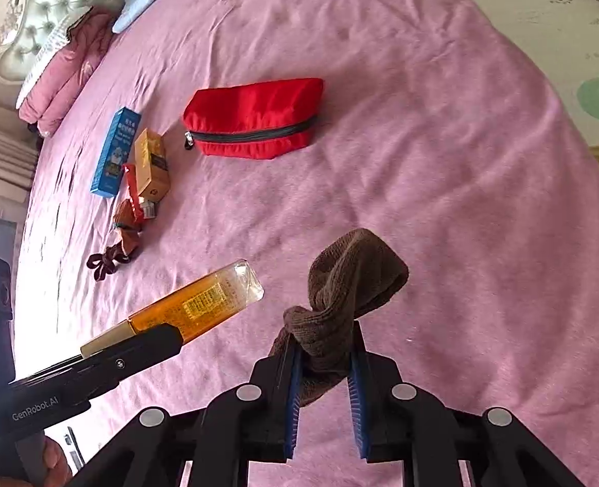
1. distance camera the brown sock at (349,277)
A rough figure will do.
10 centimeters
2. Could you work out the distance between the brown sock at (349,277) and the dark tied sock at (108,260)? A rough figure will do.
47 centimeters
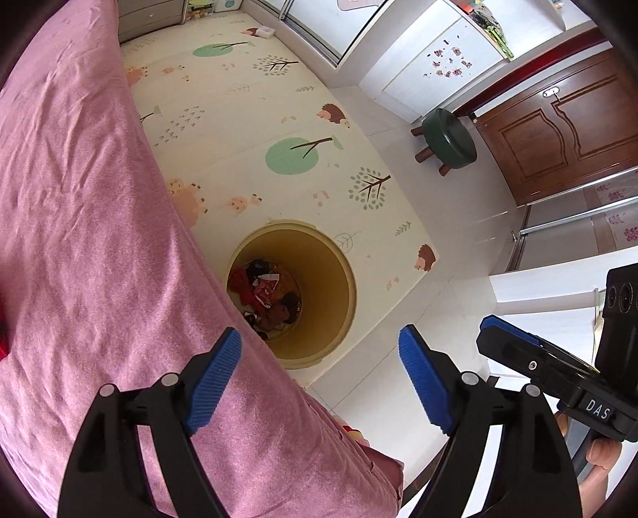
3. distance camera the yellow bin at (339,271)
A rough figure will do.
55 centimeters
4. Could you work out the distance between the yellow bin at (339,271) and the surface at (250,297)? A rough figure will do.
27 centimeters
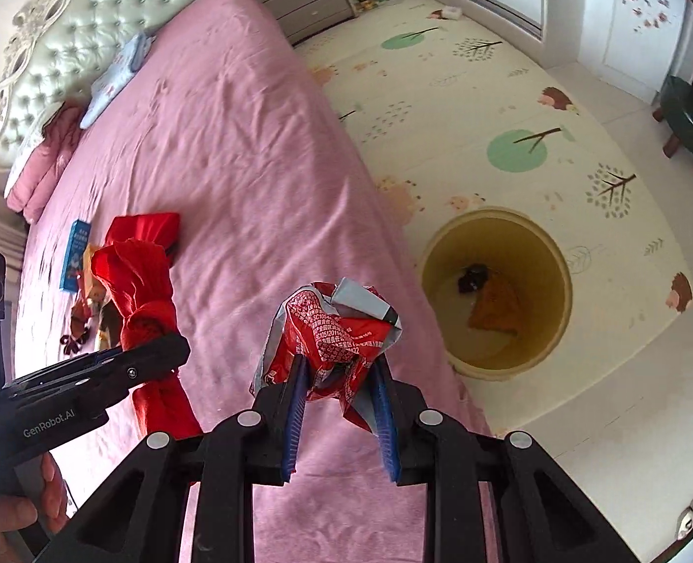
5. distance camera the crumpled red snack wrapper at (334,334)
A rough figure will do.
10 centimeters
6. Could you work out the distance between the pink bed at (240,152) and the yellow bin at (555,261)? A rough figure will do.
53 centimeters
